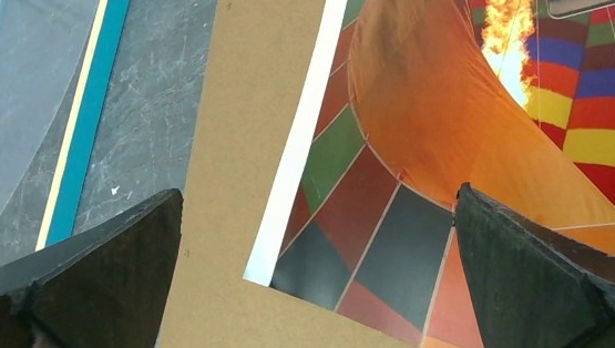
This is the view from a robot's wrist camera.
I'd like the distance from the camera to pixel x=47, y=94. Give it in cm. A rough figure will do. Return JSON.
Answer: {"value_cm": 51}
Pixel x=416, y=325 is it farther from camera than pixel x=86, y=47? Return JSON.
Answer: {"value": false}
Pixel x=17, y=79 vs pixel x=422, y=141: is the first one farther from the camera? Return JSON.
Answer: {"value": true}
